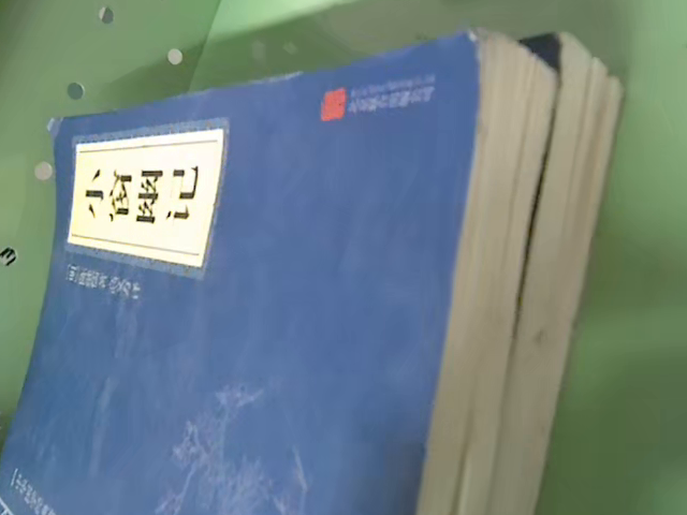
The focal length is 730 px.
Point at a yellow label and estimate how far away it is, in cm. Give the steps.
Position in the image: (147, 182)
Opposite edges: (140, 257), (150, 136)
Span in the image = √((150 − 140)² + (257 − 136)²) = 121 px
Real span ≈ 3.0 cm
Distance = focal length × real span / span in the image = 730 × 3.0 / 121 = 18.1 cm
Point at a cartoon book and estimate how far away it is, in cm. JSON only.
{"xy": [268, 397], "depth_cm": 13.1}
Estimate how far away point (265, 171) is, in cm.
14.7
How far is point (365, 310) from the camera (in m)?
0.116
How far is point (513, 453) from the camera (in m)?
0.112
